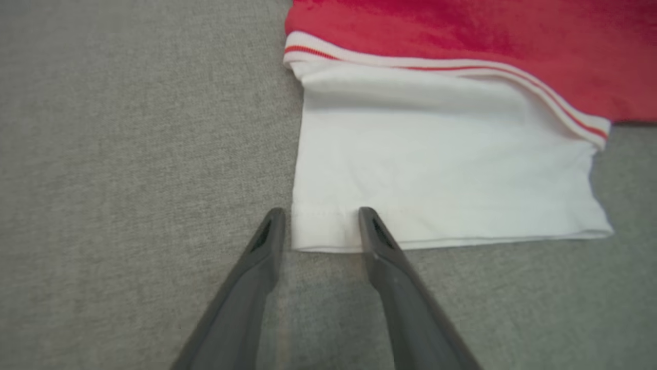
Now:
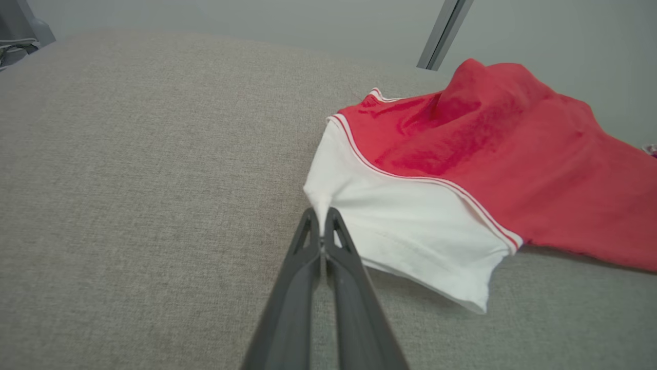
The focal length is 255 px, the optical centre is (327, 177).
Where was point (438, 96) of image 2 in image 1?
out of view
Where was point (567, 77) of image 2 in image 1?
out of view
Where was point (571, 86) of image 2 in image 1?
out of view
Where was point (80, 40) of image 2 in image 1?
out of view
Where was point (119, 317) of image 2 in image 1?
out of view
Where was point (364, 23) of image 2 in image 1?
out of view
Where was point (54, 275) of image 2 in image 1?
out of view
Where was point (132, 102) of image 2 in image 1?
out of view
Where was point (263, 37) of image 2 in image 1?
out of view
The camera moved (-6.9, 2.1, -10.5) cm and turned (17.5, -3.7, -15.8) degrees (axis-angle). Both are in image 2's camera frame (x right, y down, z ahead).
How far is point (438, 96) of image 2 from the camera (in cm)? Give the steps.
Same point in image 1: out of view, so can't triangulate
Estimated depth: about 23.8 cm
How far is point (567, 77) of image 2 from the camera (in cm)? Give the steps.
Same point in image 1: out of view, so can't triangulate
Estimated depth: about 65.4 cm
